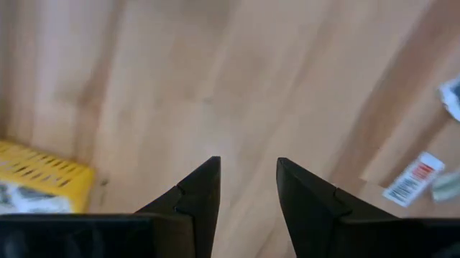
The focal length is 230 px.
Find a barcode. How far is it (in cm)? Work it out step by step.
Pixel: (415, 178)
Endpoints: (393, 201), (436, 158)
Apparent size = √((436 - 393)² + (201 - 158)²) = 61 px
Real size ≈ 6.4 cm
Depth = focal length · real size / apparent size = 230 · 6.4 / 61 = 24.1 cm
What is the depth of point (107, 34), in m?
0.190
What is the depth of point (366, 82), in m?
0.209
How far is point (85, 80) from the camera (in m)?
0.204
